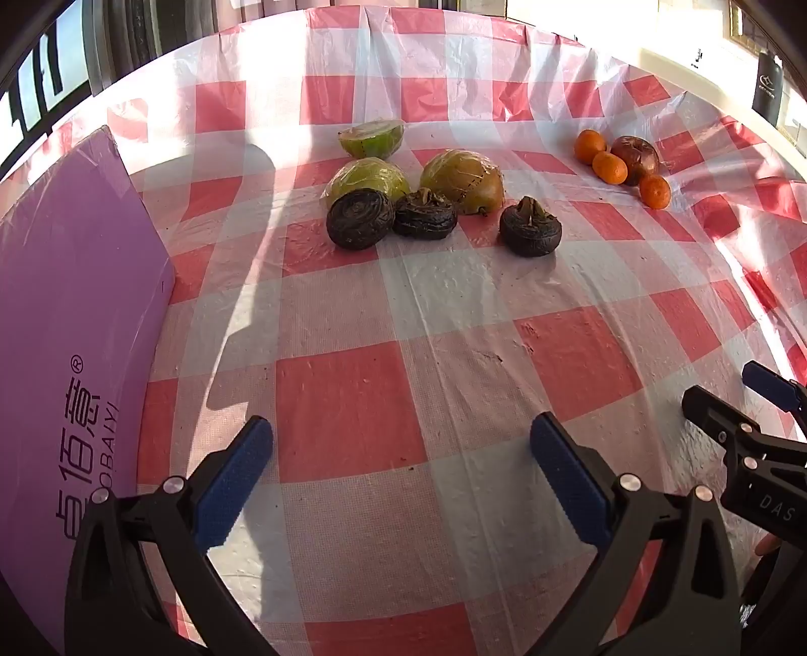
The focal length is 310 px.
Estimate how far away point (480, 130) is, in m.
0.299
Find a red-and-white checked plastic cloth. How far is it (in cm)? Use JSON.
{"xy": [402, 522], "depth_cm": 9.4}
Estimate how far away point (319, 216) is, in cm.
20.3
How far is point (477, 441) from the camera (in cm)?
11.2
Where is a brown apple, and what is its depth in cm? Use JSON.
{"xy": [634, 151], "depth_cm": 23.0}
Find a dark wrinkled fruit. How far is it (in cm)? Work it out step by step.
Location: (359, 217)
Endpoints: (330, 238), (389, 199)
Apparent size = √((389 − 330)² + (238 − 199)²) = 71 px
Actual size ≈ 4.0 cm
Distance = focal length × actual size / apparent size = 310 × 4.0 / 71 = 17.5 cm
